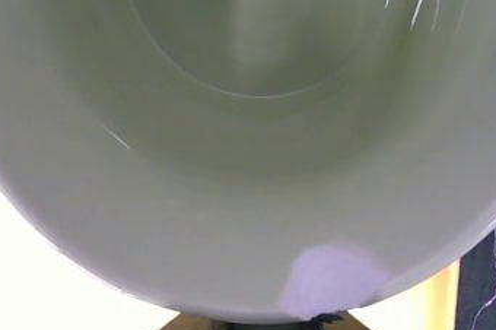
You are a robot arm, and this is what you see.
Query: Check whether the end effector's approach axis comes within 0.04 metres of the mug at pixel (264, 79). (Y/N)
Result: Y
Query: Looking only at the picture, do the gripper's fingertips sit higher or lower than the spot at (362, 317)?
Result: Higher.
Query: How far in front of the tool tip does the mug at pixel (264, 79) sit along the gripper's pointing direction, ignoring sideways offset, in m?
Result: About 0.048 metres.
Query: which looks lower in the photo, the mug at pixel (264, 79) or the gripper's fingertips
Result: The gripper's fingertips.
